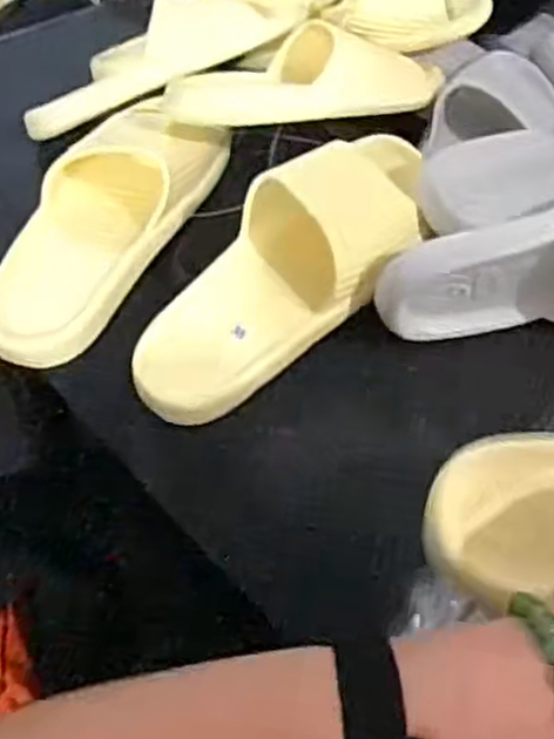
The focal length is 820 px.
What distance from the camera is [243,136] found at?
2.161ft

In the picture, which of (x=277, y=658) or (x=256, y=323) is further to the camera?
(x=256, y=323)

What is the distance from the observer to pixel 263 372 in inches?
20.97

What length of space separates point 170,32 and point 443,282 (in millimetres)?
324

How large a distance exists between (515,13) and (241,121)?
37.2cm

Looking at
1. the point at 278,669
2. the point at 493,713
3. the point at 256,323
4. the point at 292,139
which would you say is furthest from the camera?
the point at 292,139

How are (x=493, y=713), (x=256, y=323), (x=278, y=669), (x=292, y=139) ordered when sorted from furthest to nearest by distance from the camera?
(x=292, y=139), (x=256, y=323), (x=278, y=669), (x=493, y=713)

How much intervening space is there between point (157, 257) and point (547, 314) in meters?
0.281

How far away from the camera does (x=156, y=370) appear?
21.00 inches

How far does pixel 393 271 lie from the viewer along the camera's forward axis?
50.5cm

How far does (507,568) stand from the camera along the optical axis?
405 mm

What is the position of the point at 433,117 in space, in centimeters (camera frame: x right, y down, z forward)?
(12.4, -20.0, 62.7)

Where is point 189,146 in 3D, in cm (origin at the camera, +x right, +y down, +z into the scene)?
(-6.4, -16.4, 59.8)

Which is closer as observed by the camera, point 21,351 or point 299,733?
point 299,733

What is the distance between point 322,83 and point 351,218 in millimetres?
144

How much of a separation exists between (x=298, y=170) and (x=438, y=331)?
0.143 meters

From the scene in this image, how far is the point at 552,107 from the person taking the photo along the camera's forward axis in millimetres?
677

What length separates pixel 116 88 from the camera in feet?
2.212

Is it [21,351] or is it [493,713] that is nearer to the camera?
[493,713]

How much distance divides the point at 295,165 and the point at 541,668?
0.355 m

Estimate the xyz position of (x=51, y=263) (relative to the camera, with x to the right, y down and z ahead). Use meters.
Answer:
(-0.152, -0.074, 0.577)

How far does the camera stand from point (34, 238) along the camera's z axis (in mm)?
588

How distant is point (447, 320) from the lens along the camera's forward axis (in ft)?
1.790
